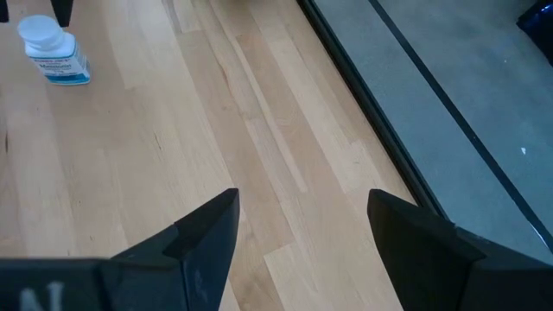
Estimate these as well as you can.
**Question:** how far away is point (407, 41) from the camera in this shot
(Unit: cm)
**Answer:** Its depth is about 199.3 centimetres.

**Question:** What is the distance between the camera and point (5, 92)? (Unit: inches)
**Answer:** The depth is 14.3 inches.

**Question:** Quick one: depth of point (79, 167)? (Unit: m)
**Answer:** 0.346 metres.

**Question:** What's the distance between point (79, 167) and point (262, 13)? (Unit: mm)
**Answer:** Somewhere around 387 millimetres.

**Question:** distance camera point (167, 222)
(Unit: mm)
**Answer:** Its depth is about 341 millimetres.

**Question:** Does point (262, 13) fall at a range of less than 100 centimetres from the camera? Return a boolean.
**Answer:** True

